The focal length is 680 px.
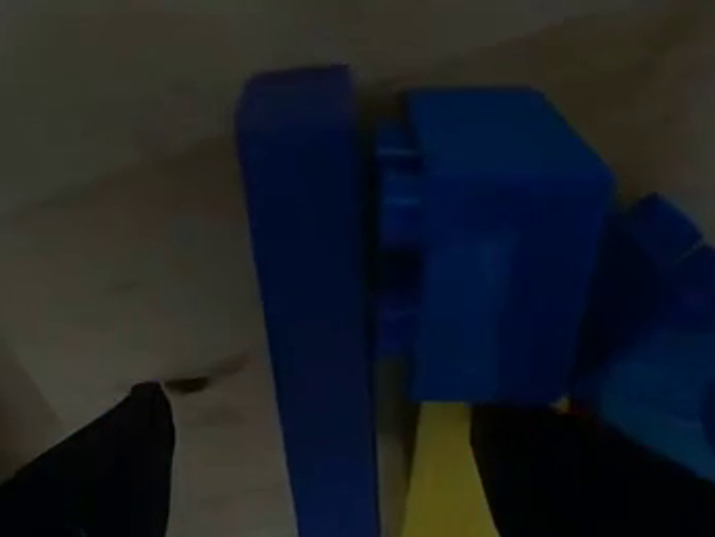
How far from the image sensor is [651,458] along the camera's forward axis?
0.08 metres

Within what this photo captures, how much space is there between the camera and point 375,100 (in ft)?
0.34

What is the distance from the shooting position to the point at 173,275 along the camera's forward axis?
0.12 meters

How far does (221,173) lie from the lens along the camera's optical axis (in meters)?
0.11

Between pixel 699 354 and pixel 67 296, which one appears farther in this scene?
pixel 67 296

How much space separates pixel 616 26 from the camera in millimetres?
98

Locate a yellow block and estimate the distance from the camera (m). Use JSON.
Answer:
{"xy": [443, 535], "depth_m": 0.133}

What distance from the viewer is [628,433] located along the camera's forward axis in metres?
0.10

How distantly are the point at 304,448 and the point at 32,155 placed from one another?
0.07 metres

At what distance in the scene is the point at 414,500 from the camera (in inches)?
5.06

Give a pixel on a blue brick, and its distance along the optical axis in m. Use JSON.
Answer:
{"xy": [504, 248], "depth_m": 0.081}

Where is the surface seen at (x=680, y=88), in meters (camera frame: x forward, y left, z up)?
(0.104, -0.046, 0.026)

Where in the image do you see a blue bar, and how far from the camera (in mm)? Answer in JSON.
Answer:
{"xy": [306, 309], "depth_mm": 95}

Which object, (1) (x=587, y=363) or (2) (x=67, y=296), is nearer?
(1) (x=587, y=363)

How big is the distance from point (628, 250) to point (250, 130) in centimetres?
5.5

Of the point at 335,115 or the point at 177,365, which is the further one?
the point at 177,365

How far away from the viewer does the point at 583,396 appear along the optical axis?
3.73 inches

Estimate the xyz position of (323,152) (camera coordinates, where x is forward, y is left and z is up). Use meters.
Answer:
(0.083, 0.004, 0.014)

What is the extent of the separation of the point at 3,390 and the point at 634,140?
0.13m

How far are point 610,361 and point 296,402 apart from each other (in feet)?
0.15
